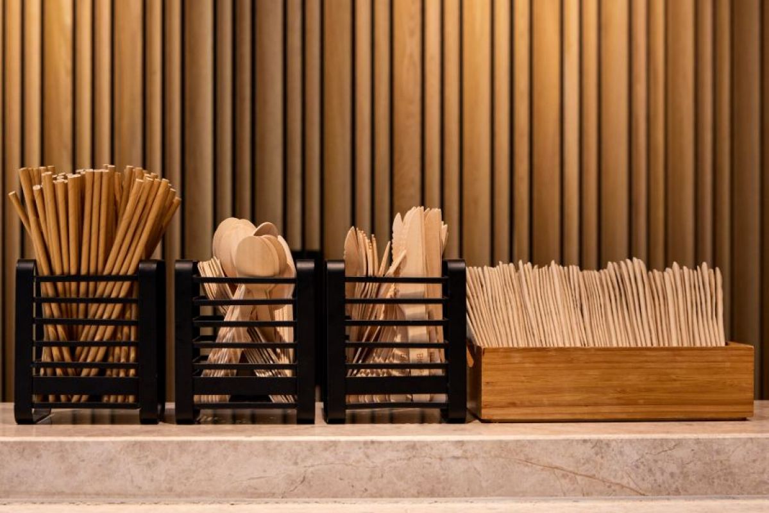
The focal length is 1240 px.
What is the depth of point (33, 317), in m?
1.049
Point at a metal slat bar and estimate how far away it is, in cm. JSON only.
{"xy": [88, 405], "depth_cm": 104.6}
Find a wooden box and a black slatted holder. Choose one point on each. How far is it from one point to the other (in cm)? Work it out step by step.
Wooden box: pixel (610, 384), depth ~ 105.7 cm
Black slatted holder: pixel (396, 385), depth ~ 104.8 cm
Difference in the image plane ~ 18.3 cm
Depth difference = 105.7 - 104.8 = 0.9 cm
Distance = sqrt(difference in the image plane**2 + depth difference**2) = sqrt(18.3**2 + 0.9**2) = 18.3 cm
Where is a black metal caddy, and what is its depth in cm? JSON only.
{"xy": [69, 370], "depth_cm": 105.9}
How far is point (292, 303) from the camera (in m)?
1.045
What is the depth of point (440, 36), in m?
1.254
